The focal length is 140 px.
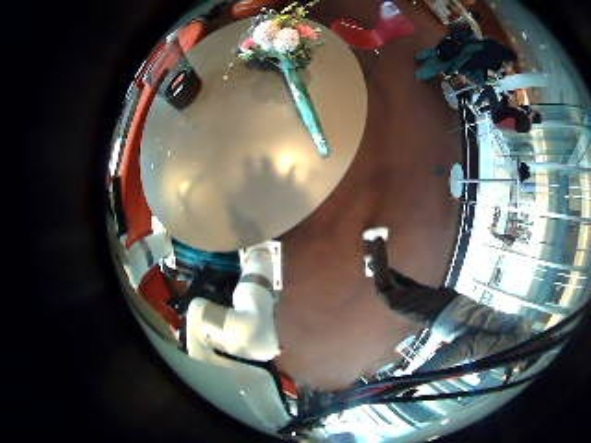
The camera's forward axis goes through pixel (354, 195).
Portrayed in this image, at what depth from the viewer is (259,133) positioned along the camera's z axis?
0.292 metres

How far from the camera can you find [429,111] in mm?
1683

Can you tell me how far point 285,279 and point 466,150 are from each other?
3.266 meters

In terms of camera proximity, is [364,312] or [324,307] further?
[364,312]

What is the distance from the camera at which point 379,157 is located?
134.0 centimetres

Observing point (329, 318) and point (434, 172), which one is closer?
point (329, 318)

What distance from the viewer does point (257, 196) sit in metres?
0.302

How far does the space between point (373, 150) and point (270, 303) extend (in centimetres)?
133.1

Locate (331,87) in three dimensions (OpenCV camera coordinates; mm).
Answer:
(-71, -331, 356)

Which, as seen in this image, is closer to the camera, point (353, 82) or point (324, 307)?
point (353, 82)

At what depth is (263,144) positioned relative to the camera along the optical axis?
29.9 cm

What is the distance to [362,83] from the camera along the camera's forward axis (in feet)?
1.297

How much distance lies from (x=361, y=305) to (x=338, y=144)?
176.4 cm

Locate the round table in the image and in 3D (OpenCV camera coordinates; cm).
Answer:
[231, 157], at (-30.8, -9.4, 26.6)

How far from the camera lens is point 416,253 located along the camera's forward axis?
1.680 metres

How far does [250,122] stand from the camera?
0.910 ft

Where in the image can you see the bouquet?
(290, 65)

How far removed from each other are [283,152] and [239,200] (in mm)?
167

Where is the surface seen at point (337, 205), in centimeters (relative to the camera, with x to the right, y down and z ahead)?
(-15.3, 9.2, 118.7)
